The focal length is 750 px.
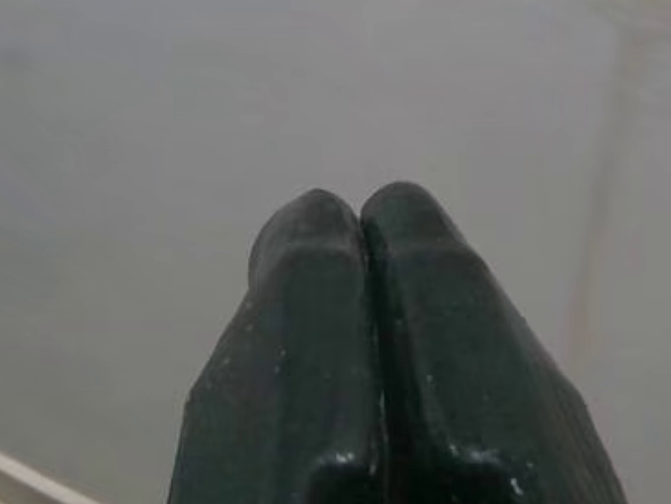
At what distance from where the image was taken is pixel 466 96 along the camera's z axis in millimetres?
426

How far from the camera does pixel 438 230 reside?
0.270 ft

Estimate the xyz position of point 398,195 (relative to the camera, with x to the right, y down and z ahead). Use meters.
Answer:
(0.008, -0.007, 0.091)

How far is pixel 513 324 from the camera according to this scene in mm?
70

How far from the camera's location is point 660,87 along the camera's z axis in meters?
0.384

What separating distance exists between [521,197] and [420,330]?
0.394 metres

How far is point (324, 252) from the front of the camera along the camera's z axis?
76mm

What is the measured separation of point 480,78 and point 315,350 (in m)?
0.378

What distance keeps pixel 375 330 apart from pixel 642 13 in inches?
13.97

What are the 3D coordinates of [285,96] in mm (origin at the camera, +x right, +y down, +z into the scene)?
(-32, -101, 477)

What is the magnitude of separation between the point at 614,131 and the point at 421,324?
37.3 centimetres

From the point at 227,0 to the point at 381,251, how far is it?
1.364 ft

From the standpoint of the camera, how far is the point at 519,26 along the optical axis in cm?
39.4

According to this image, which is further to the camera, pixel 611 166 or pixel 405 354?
pixel 611 166

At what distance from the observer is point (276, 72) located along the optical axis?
0.470 metres

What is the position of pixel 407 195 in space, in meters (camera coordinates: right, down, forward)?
(0.009, -0.007, 0.091)

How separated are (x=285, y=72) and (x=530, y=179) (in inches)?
6.47

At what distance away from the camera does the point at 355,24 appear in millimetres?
430

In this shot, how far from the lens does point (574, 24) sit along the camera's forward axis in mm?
383
